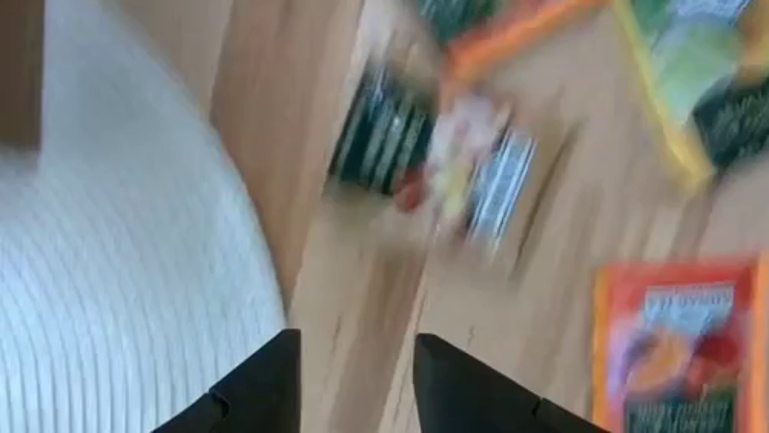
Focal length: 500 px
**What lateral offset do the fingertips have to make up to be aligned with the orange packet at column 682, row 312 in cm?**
Something like 12.4 centimetres right.

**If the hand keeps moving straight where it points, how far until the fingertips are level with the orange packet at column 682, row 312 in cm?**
7.1 centimetres.

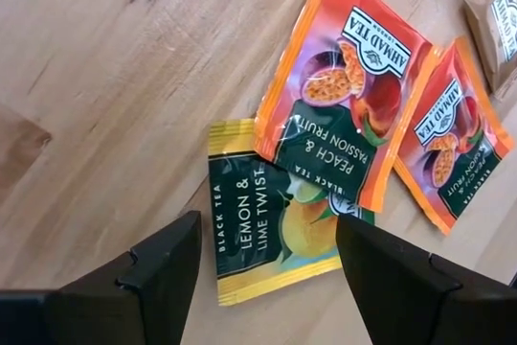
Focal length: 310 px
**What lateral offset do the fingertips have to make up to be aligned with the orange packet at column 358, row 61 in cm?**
Something like 3.1 centimetres right.

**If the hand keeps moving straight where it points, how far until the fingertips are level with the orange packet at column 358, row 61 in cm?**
2.7 centimetres.

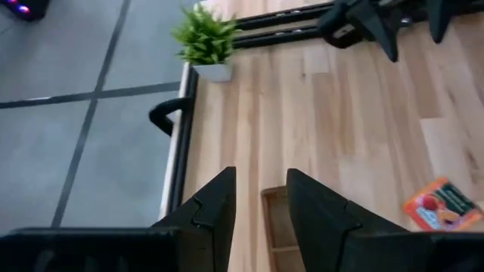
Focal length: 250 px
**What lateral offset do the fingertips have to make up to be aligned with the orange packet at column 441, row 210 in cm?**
Something like 26.4 centimetres right.

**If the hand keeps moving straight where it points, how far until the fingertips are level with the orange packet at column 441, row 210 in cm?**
18.8 centimetres.

